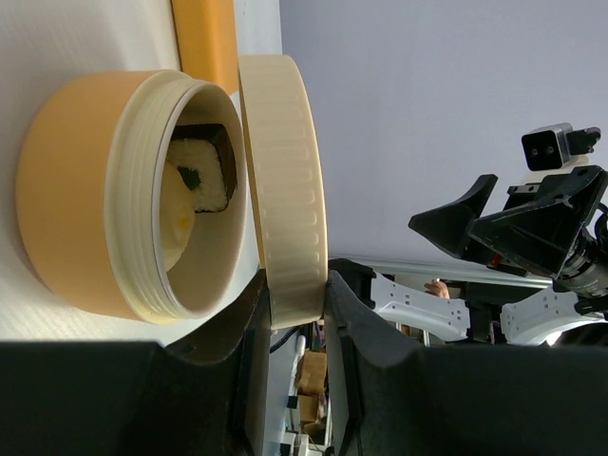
Find the distance between the surface at x=455, y=57 and the camera.
1) 9.3 inches
2) 23.8 inches
3) 14.9 inches
2)
Which is closer to the camera if you compare the surface at x=593, y=414 and the surface at x=179, y=351?
1) the surface at x=593, y=414
2) the surface at x=179, y=351
1)
which of the surface at x=81, y=171 and the surface at x=584, y=19 does the camera see from farther away
1) the surface at x=584, y=19
2) the surface at x=81, y=171
1)
From where this photo was taken, how far away is the surface at x=378, y=224?
1) 9.8 inches
2) 34.0 inches
3) 18.3 inches
4) 5.3 inches
2)
Please tell me the depth of the surface at x=440, y=100 as seen from the camera.
1) 14.4 inches
2) 4.5 inches
3) 8.1 inches
4) 25.8 inches
4)
Could you tell me how far apart the surface at x=378, y=224 and the surface at x=440, y=100 really are?
1) 7.9 inches
2) 12.2 inches
2)
